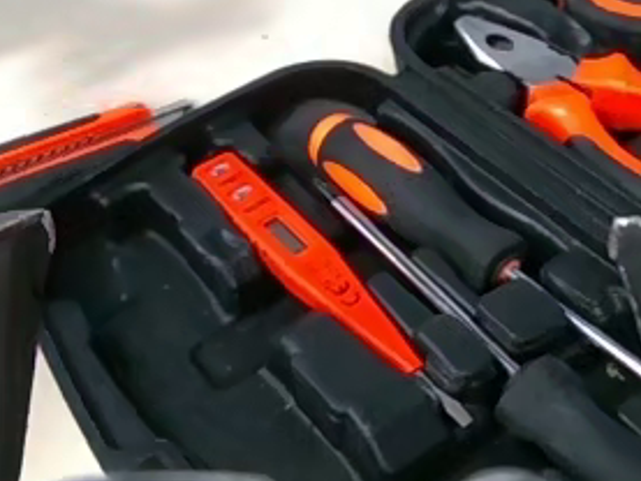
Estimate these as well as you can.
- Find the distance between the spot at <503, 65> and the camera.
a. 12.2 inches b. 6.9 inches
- a. 12.2 inches
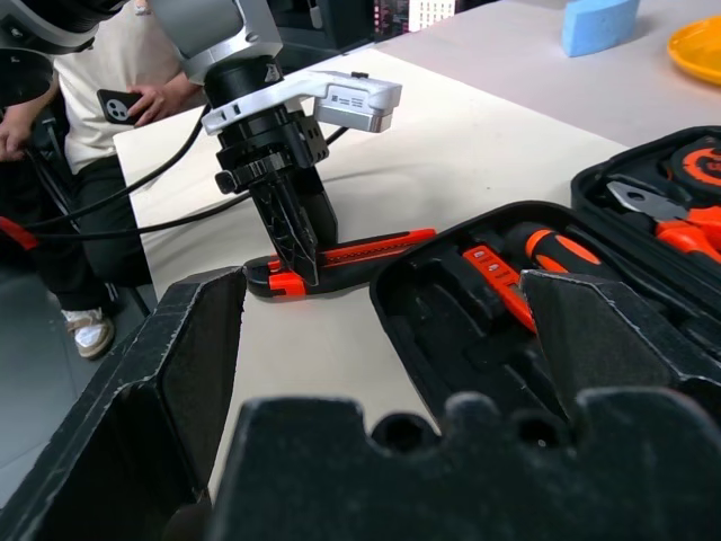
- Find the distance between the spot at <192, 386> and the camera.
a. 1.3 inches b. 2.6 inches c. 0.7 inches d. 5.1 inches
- b. 2.6 inches
